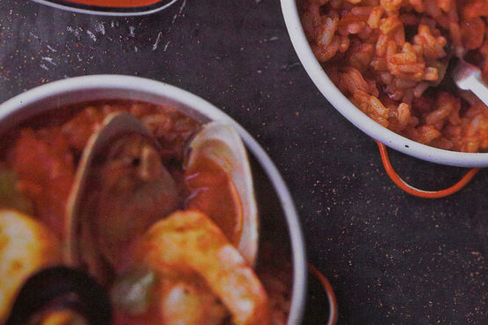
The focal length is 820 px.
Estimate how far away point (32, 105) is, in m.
0.30
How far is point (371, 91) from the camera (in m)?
0.33
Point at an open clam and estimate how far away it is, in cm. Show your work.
Pixel: (115, 195)
Edge pixels: (90, 273), (139, 119)
Size in the image = √((139 - 90)² + (273 - 119)²) = 162 px
Actual size ≈ 5.7 cm
Depth = focal length · actual size / size in the image = 820 · 5.7 / 162 = 28.9 cm
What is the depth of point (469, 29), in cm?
33.4
